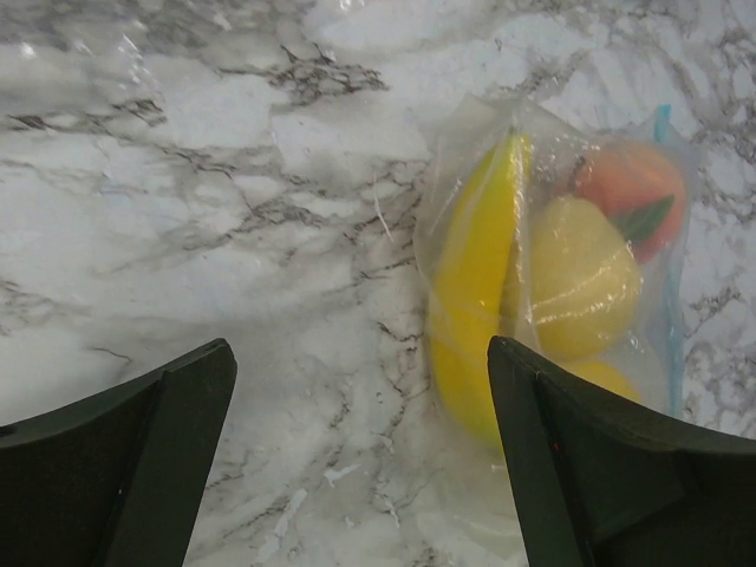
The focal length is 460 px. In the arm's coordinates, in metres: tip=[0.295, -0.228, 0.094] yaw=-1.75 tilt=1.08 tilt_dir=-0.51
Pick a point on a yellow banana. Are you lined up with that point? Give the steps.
Yellow banana: at (473, 272)
Spot straight below the gripper: (277, 346)
Offset right in the picture ≈ 0.083 m
Offset up in the picture ≈ 0.035 m
Picture right, in the arm's axes = (cos(yaw), sin(yaw)) = (cos(-1.75), sin(-1.75)) = (-0.178, -0.984)
Picture up, in the arm's axes = (-sin(yaw), cos(yaw)) = (0.984, -0.178)
Move = offset right · picture right + offset up · picture up = 0.083 · (-0.178, -0.984) + 0.035 · (0.984, -0.178) = (0.020, -0.088) m
Goal = tip + move = (0.295, -0.228) + (0.020, -0.088) = (0.315, -0.316) m
Length of the move = √(0.020² + (-0.088)²) = 0.090 m
Lined up (within 0.02 m)? 0.090 ≥ 0.02, so no
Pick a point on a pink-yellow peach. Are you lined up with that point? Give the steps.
Pink-yellow peach: at (632, 190)
Spot straight below the gripper: (277, 346)
Offset right in the picture ≈ 0.182 m
Offset up in the picture ≈ 0.086 m
Picture right, in the arm's axes = (cos(yaw), sin(yaw)) = (cos(-1.75), sin(-1.75)) = (-0.178, -0.984)
Picture up, in the arm's axes = (-sin(yaw), cos(yaw)) = (0.984, -0.178)
Move = offset right · picture right + offset up · picture up = 0.182 · (-0.178, -0.984) + 0.086 · (0.984, -0.178) = (0.052, -0.194) m
Goal = tip + move = (0.295, -0.228) + (0.052, -0.194) = (0.347, -0.422) m
Length of the move = √(0.052² + (-0.194)²) = 0.201 m
Lined up (within 0.02 m)? 0.201 ≥ 0.02, so no
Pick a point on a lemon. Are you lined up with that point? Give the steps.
Lemon: at (578, 278)
Spot straight below the gripper: (277, 346)
Offset right in the picture ≈ 0.129 m
Offset up in the picture ≈ 0.033 m
Picture right, in the arm's axes = (cos(yaw), sin(yaw)) = (cos(-1.75), sin(-1.75)) = (-0.178, -0.984)
Picture up, in the arm's axes = (-sin(yaw), cos(yaw)) = (0.984, -0.178)
Move = offset right · picture right + offset up · picture up = 0.129 · (-0.178, -0.984) + 0.033 · (0.984, -0.178) = (0.010, -0.133) m
Goal = tip + move = (0.295, -0.228) + (0.010, -0.133) = (0.305, -0.361) m
Length of the move = √(0.010² + (-0.133)²) = 0.133 m
Lined up (within 0.02 m)? 0.133 ≥ 0.02, so no
